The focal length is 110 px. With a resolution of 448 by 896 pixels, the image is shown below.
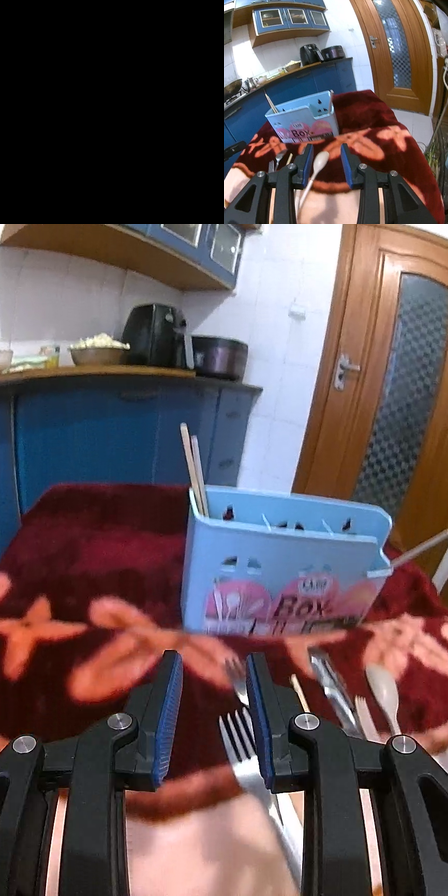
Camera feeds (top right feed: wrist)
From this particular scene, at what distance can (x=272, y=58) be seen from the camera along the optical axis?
39.90 inches

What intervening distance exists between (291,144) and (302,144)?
38 millimetres

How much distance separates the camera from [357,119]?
331mm

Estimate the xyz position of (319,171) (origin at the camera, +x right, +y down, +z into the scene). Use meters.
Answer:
(-0.031, 0.117, 0.183)

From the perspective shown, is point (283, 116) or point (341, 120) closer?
point (283, 116)

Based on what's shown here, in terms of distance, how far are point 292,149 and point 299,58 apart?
143.1 cm

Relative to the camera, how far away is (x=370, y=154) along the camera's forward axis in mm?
196

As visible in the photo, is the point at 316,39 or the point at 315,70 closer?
the point at 315,70

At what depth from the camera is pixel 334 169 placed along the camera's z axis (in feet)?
0.601

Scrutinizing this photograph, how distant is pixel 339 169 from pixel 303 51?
130.7 cm

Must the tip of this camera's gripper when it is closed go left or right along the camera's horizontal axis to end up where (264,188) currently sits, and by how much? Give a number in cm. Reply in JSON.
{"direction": "left", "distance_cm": 3.8}

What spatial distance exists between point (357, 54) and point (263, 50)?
4.073ft

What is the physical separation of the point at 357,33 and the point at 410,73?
2.819 ft

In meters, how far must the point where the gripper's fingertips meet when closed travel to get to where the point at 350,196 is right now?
0.095

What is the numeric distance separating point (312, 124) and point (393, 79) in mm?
1350

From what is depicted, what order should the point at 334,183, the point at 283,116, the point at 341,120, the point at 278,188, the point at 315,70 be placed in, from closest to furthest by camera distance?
the point at 278,188 → the point at 334,183 → the point at 283,116 → the point at 341,120 → the point at 315,70

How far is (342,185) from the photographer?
0.149 meters

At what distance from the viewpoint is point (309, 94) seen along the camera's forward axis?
3.124ft

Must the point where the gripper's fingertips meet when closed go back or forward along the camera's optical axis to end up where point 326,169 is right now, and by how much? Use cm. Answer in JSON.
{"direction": "forward", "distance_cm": 6.1}

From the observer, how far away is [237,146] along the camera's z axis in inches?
5.13

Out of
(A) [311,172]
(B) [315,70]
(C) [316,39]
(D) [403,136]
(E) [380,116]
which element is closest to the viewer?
(A) [311,172]

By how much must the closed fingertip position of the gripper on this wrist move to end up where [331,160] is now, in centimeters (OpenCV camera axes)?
(0.2, 5.6, 8.0)

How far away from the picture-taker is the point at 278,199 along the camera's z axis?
0.124ft

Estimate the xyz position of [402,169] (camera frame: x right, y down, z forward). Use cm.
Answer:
(12.4, 10.0, 14.3)

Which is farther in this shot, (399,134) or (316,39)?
(316,39)

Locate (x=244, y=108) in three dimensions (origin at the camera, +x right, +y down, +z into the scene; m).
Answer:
(-0.608, -0.037, 0.513)

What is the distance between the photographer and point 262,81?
77.1 cm
